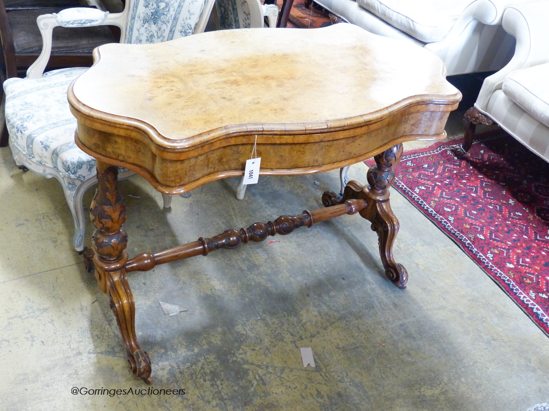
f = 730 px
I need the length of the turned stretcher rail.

67 centimetres.

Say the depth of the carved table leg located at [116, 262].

175 centimetres.

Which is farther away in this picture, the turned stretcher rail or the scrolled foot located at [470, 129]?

The scrolled foot.

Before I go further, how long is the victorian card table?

83 centimetres.

